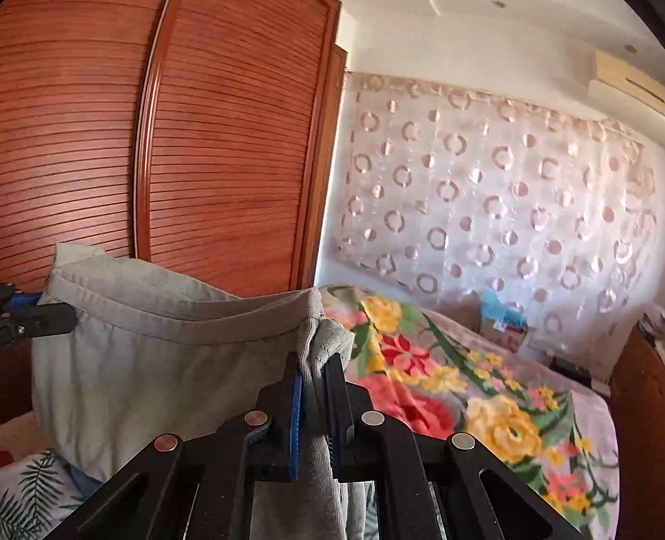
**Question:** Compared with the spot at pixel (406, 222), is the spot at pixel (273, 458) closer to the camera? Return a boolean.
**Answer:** True

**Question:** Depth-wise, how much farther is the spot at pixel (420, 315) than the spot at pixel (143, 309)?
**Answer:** Approx. 1067 mm.

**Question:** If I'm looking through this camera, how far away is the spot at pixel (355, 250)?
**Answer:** Approx. 2155 mm.

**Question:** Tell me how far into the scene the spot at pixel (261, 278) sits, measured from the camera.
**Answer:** Approx. 1113 mm.

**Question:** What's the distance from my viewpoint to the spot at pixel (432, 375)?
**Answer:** Approx. 891 mm.

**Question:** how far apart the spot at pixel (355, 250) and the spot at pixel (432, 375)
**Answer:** Approx. 1363 mm.

